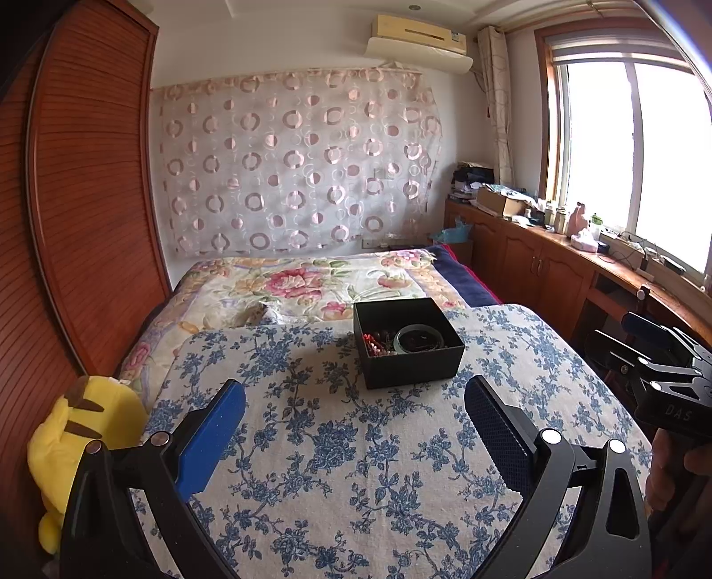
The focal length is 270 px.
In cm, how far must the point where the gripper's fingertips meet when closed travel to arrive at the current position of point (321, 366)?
25.9

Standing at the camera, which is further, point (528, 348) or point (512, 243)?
point (512, 243)

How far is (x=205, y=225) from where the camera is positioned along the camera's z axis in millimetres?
1903

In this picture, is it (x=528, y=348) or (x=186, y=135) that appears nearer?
(x=528, y=348)

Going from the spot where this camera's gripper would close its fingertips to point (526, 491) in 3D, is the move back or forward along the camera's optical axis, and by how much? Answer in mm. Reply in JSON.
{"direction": "back", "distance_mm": 78}

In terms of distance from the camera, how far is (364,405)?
1.049 ft

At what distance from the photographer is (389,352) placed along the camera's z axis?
1.240 ft

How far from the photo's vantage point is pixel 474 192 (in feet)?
6.377

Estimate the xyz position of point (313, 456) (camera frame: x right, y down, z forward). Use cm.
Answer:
(-4.5, 16.2, 25.6)

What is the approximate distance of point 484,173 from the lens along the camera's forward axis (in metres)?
1.912

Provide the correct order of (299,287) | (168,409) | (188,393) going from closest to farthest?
(168,409) → (188,393) → (299,287)

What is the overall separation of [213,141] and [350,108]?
1075 millimetres

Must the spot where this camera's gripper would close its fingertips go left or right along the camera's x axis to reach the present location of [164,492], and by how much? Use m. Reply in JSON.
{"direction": "left", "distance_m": 0.046}

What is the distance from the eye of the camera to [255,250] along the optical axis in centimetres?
210.1

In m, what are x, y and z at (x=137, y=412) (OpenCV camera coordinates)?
(-0.505, 0.253, 0.444)

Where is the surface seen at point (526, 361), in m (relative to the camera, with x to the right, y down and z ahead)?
(0.275, 0.094, 0.372)

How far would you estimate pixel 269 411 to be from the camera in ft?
0.998

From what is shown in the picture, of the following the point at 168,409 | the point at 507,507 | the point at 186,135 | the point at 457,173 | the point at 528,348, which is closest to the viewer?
the point at 507,507

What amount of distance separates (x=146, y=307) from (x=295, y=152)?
1.517 meters

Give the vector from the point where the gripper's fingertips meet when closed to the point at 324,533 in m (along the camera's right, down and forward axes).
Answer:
(-0.028, 0.171, 0.049)

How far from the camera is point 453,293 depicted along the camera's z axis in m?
1.176

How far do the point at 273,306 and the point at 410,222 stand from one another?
5.193 ft

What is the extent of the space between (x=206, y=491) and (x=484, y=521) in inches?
10.95

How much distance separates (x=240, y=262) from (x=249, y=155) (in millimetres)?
962

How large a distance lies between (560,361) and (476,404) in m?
0.407

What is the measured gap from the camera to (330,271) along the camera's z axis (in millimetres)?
1353
